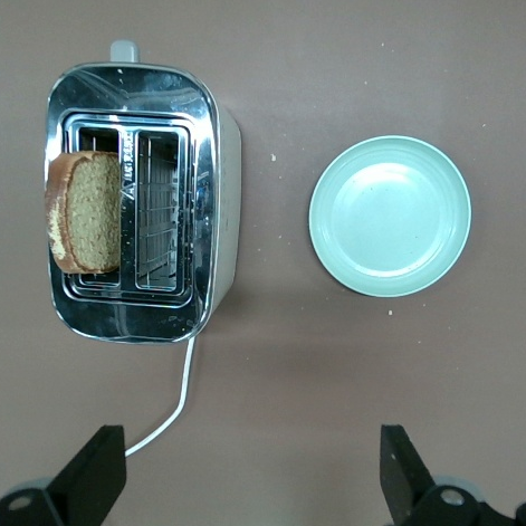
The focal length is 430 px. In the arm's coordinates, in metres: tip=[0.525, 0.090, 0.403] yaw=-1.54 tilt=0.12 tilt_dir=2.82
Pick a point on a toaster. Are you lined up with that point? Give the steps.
Toaster: pixel (174, 140)
Spot straight below the gripper: (287, 254)
Offset right in the image ≈ -0.090 m
Offset up in the image ≈ 0.131 m
Image right, in the arm's axes = (cos(yaw), sin(yaw)) = (cos(-1.54), sin(-1.54)) = (0.031, -1.000)
Image up, in the arm's axes = (-sin(yaw), cos(yaw)) = (1.000, 0.031)
Move = offset right × image right + offset up × image up = -0.090 × (0.031, -1.000) + 0.131 × (1.000, 0.031) = (0.128, 0.094) m
New position = tip + move = (0.525, 0.090) + (0.128, 0.094) = (0.653, 0.184) m
Distance to move = √(0.128² + 0.094²) = 0.159 m
Lined up (within 0.02 m)? 0.159 ≥ 0.02, so no
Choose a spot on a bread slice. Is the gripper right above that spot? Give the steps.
Bread slice: pixel (83, 193)
Spot straight below the gripper: (287, 254)
Offset right in the image ≈ -0.158 m
Offset up in the image ≈ 0.088 m
Image right, in the arm's axes = (cos(yaw), sin(yaw)) = (cos(-1.54), sin(-1.54)) = (0.031, -1.000)
Image up, in the arm's axes = (-sin(yaw), cos(yaw)) = (1.000, 0.031)
Move = offset right × image right + offset up × image up = -0.158 × (0.031, -1.000) + 0.088 × (1.000, 0.031) = (0.083, 0.161) m
New position = tip + move = (0.525, 0.090) + (0.083, 0.161) = (0.608, 0.251) m
Distance to move = √(0.083² + 0.161²) = 0.181 m
Lined up (within 0.02 m)? 0.181 ≥ 0.02, so no
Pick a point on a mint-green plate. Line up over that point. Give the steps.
Mint-green plate: pixel (391, 207)
Spot straight below the gripper: (287, 254)
Offset right in the image ≈ 0.133 m
Offset up in the image ≈ 0.060 m
Image right, in the arm's axes = (cos(yaw), sin(yaw)) = (cos(-1.54), sin(-1.54)) = (0.031, -1.000)
Image up, in the arm's axes = (-sin(yaw), cos(yaw)) = (1.000, 0.031)
Move = offset right × image right + offset up × image up = 0.133 × (0.031, -1.000) + 0.060 × (1.000, 0.031) = (0.064, -0.131) m
New position = tip + move = (0.525, 0.090) + (0.064, -0.131) = (0.589, -0.041) m
Distance to move = √(0.064² + (-0.131)²) = 0.146 m
Lined up to begin with (within 0.02 m)? 0.146 ≥ 0.02, so no
